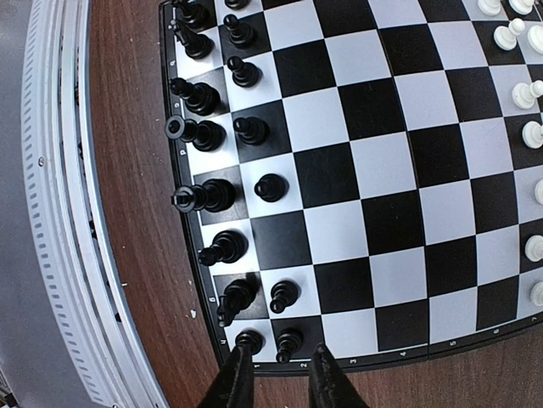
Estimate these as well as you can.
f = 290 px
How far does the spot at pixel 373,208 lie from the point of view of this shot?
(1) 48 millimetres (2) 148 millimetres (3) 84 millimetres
(2) 148 millimetres
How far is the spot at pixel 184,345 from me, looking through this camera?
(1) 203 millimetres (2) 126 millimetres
(1) 203 millimetres
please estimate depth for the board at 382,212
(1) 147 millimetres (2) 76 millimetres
(1) 147 millimetres
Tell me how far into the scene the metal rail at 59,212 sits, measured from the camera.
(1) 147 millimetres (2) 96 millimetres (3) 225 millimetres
(3) 225 millimetres
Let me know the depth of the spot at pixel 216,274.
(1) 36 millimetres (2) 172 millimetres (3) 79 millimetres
(2) 172 millimetres
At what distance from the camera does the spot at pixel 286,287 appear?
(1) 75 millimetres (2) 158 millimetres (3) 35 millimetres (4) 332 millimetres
(2) 158 millimetres
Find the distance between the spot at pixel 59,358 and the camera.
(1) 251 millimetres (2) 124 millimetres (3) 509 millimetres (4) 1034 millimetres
(1) 251 millimetres
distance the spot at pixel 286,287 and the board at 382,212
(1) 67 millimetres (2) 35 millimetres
(1) 67 millimetres
